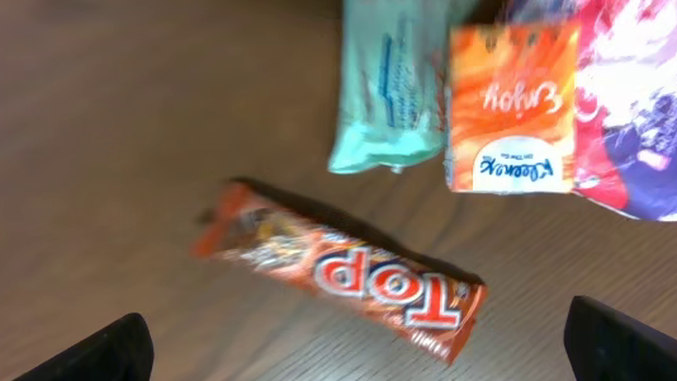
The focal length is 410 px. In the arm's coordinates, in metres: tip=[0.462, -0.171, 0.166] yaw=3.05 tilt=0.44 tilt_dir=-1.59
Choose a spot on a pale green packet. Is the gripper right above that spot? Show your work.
Pale green packet: pixel (408, 0)
Where the gripper would land: (356, 250)
Error right in the picture ≈ 0.027 m
Error up in the picture ≈ 0.140 m
Picture right, in the arm's axes = (cos(yaw), sin(yaw)) = (cos(3.05), sin(3.05)) = (-0.996, 0.091)
Picture up, in the arm's axes = (-sin(yaw), cos(yaw)) = (-0.091, -0.996)
Move = error right · picture right + error up · picture up = 0.027 · (-0.996, 0.091) + 0.140 · (-0.091, -0.996) = (-0.040, -0.137) m
Target = tip + move = (0.462, -0.171) + (-0.040, -0.137) = (0.422, -0.308) m
Distance to move = √((-0.040)² + (-0.137)²) = 0.143 m
Lined up (within 0.02 m)? 0.143 ≥ 0.02, so no
